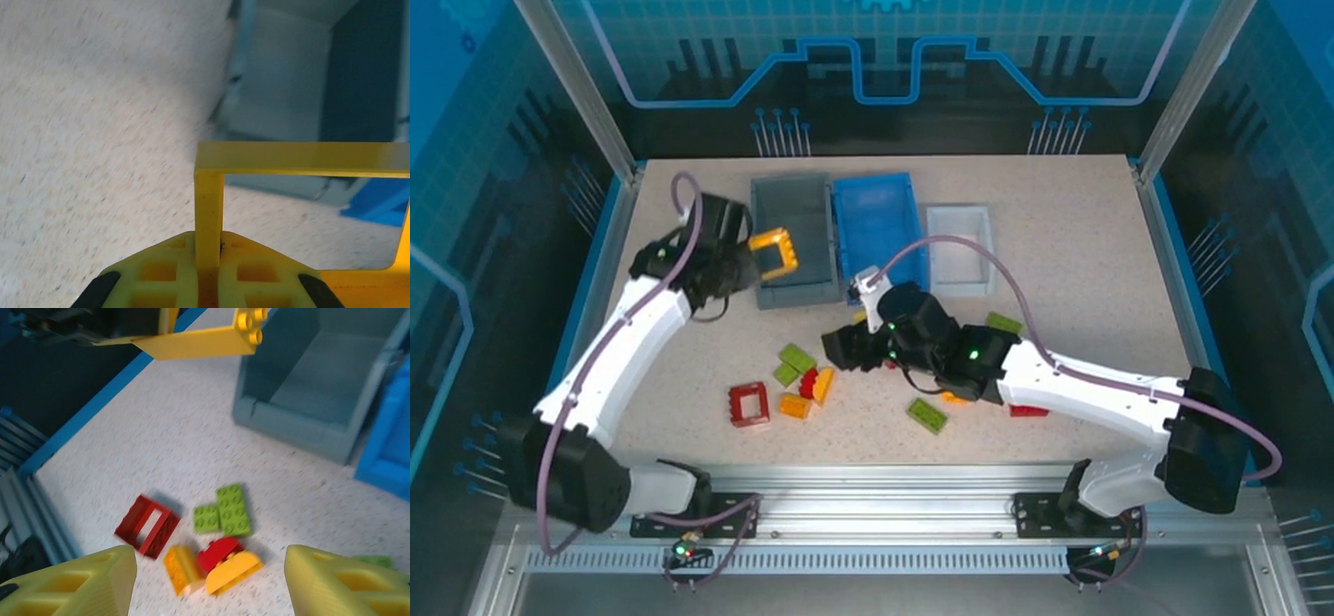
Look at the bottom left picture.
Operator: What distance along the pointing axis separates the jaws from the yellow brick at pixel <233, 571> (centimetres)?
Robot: Depth-wise, along the approach, the yellow brick at pixel <233, 571> lies in front of the fingers by 11.2 centimetres.
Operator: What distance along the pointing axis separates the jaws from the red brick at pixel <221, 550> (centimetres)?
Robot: Depth-wise, along the approach, the red brick at pixel <221, 550> lies in front of the fingers by 13.2 centimetres.
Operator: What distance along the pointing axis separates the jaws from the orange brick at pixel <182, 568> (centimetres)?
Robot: Depth-wise, along the approach, the orange brick at pixel <182, 568> lies in front of the fingers by 12.6 centimetres.
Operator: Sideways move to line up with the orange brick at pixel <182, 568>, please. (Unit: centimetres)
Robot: The TCP must translate sideways to align with the orange brick at pixel <182, 568>, by 2.7 centimetres to the left.
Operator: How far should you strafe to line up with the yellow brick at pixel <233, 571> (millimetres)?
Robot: With respect to the gripper tips, the lateral displacement of the yellow brick at pixel <233, 571> is 27 millimetres to the right.
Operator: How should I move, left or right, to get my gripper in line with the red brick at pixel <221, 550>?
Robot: To line up with the red brick at pixel <221, 550>, the gripper must shift right.
